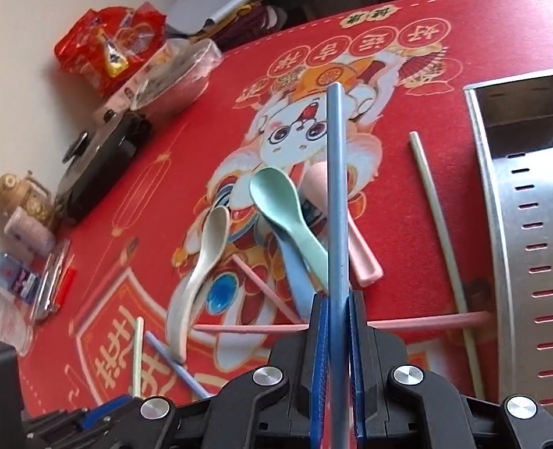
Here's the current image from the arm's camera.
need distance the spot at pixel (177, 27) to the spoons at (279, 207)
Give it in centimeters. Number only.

86.9

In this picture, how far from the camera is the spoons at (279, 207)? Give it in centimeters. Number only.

30.0

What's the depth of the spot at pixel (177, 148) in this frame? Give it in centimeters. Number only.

54.9

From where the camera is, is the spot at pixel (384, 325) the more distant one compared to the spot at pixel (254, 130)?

No.

